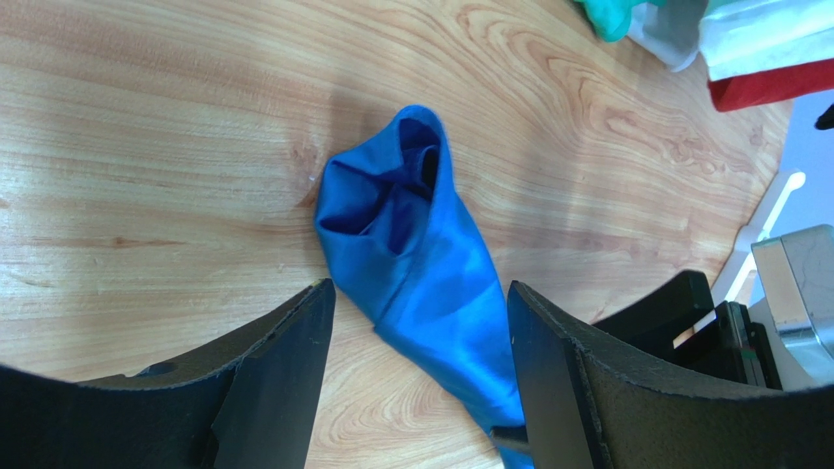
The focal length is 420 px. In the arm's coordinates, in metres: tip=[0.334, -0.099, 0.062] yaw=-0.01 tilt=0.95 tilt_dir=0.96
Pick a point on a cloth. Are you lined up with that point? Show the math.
Cloth: pixel (769, 86)
Where the gripper would land, going straight down: (389, 281)
Error right in the image ~ 0.240 m
Error up in the image ~ 0.099 m
Image right, in the arm's axes = (cos(yaw), sin(yaw)) = (cos(-0.01), sin(-0.01)) = (1.000, -0.010)
Image up, in the arm's axes = (-sin(yaw), cos(yaw)) = (0.010, 1.000)
Move = error right * image right + error up * image up = 0.240 * (1.000, -0.010) + 0.099 * (0.010, 1.000) = (0.241, 0.097) m
New position = tip + move = (0.334, -0.099) + (0.241, 0.097) = (0.575, -0.002) m
Length of the move = sqrt(0.241**2 + 0.097**2) = 0.260 m
Lined up (within 0.02 m)? 0.260 >= 0.02, so no
